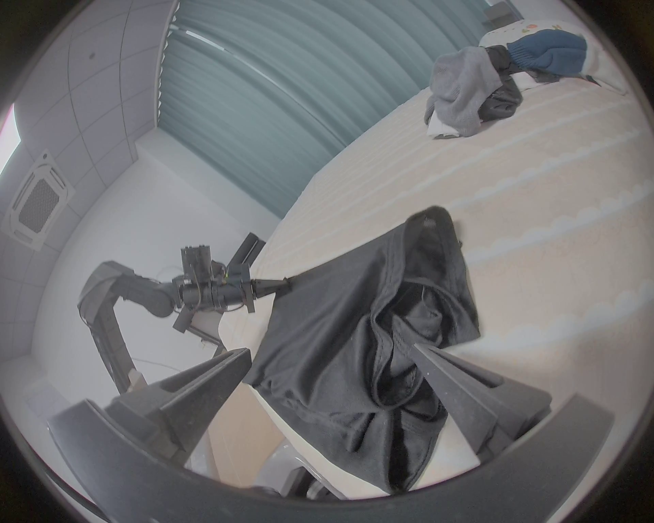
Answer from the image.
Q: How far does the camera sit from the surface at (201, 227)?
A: 204.9 centimeters.
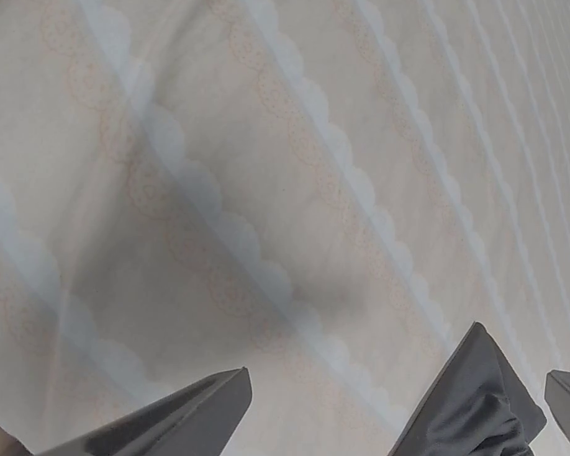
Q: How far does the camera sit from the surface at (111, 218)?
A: 13.2 centimeters.
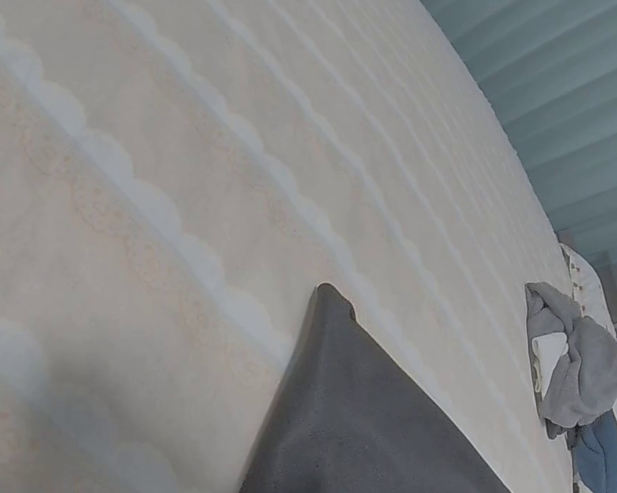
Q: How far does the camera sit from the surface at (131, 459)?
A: 9.5 centimeters.
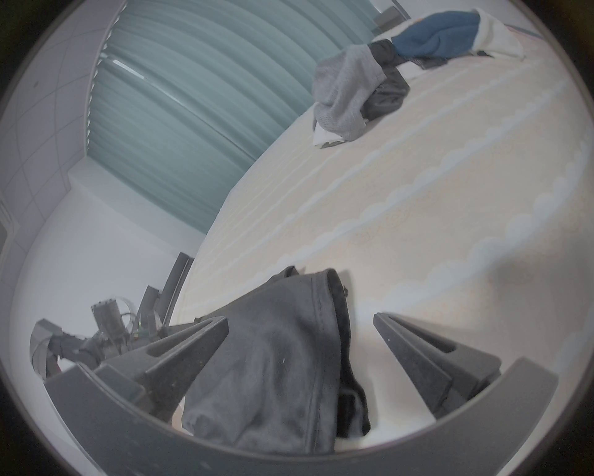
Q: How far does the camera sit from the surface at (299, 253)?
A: 18.2 centimeters.
